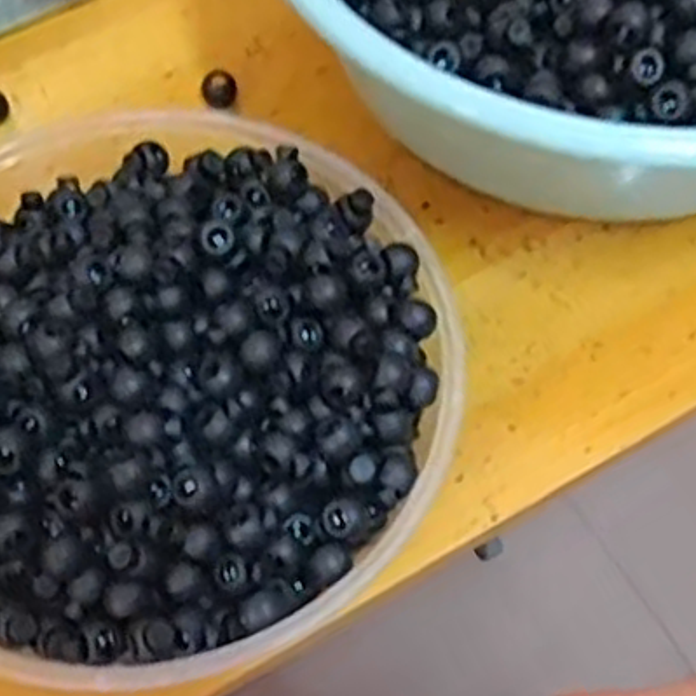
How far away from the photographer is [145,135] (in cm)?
43.0

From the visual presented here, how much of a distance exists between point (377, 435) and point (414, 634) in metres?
0.539

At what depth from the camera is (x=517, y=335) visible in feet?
1.407

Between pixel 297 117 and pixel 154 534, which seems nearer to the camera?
pixel 154 534

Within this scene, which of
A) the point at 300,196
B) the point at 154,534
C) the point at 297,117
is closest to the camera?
the point at 154,534

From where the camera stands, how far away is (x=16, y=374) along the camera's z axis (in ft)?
1.167

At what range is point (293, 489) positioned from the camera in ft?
1.175

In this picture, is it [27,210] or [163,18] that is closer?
[27,210]

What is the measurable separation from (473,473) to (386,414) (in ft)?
0.172

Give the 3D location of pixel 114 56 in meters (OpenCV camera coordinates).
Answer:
(-0.109, -0.133, 0.508)

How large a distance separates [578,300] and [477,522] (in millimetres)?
106

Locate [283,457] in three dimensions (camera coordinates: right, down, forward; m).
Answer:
(-0.022, 0.037, 0.356)

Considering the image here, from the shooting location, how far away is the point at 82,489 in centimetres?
33.8

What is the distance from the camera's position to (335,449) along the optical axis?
0.355m

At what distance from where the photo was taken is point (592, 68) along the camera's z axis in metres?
0.411

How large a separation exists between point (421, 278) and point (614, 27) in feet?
0.375

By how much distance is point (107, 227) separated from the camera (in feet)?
1.300

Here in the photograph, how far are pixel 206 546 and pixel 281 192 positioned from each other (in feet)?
0.469

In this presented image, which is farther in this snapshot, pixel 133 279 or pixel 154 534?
pixel 133 279

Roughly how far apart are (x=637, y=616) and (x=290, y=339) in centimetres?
60.7

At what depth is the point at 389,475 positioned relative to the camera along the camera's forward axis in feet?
1.173

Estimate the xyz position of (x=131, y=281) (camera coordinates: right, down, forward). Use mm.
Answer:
(-77, -23, 380)

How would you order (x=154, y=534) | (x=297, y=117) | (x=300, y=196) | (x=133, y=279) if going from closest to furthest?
(x=154, y=534)
(x=133, y=279)
(x=300, y=196)
(x=297, y=117)
